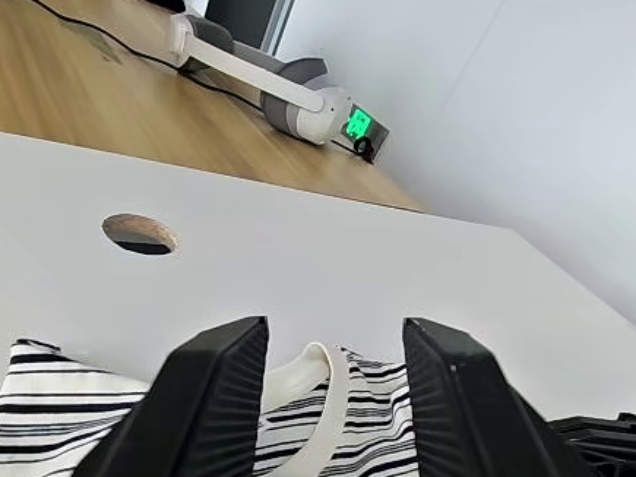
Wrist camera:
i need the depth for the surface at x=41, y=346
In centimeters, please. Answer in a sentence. The estimated depth of the surface at x=41, y=346 from the camera is 20.4 cm.
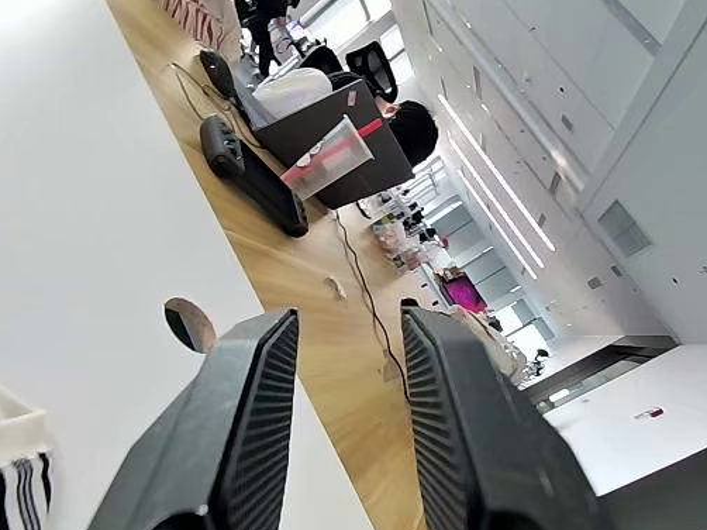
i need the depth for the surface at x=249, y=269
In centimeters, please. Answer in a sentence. The estimated depth of the surface at x=249, y=269 from the camera is 48.3 cm.
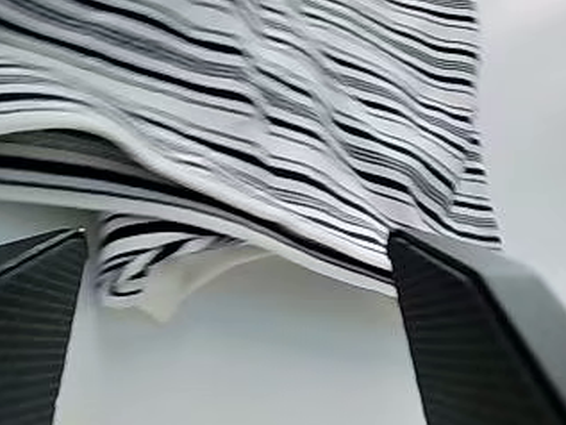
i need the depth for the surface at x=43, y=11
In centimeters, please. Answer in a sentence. The estimated depth of the surface at x=43, y=11 from the camera is 14.3 cm.
